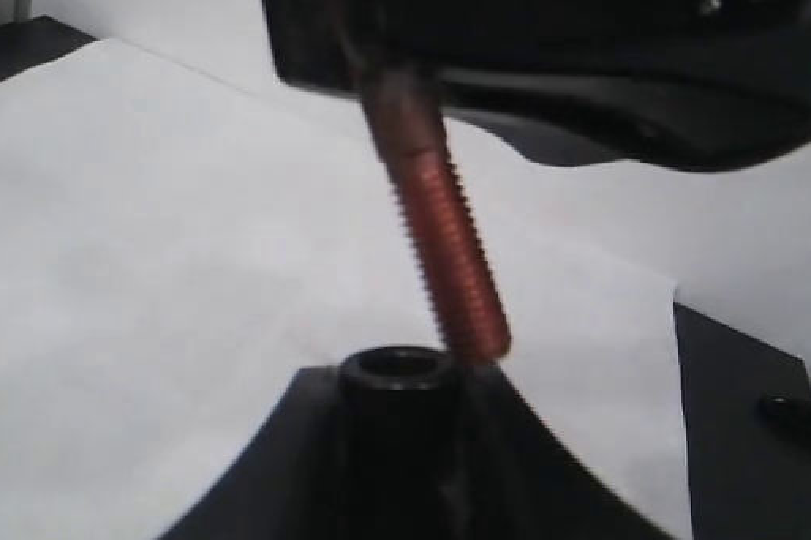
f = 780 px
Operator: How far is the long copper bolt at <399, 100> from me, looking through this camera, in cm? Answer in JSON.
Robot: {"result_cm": 11.2}
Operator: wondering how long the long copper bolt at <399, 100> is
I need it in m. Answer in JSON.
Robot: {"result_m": 0.044}
